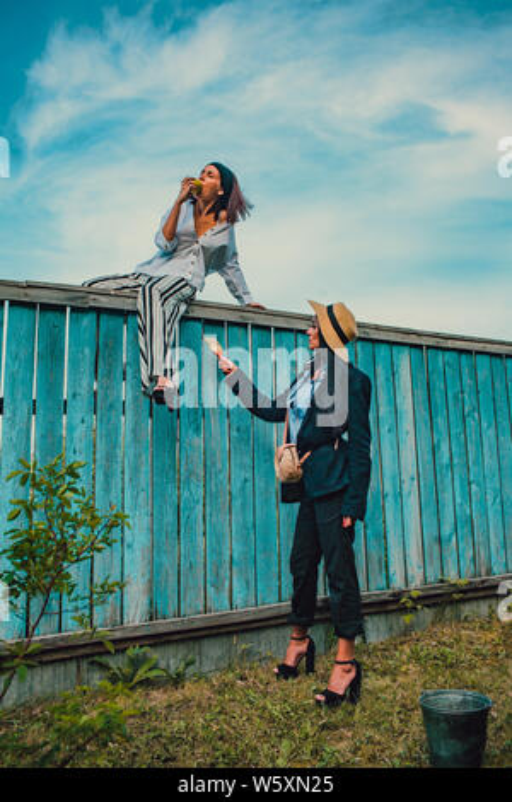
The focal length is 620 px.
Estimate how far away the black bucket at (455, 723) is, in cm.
258.8
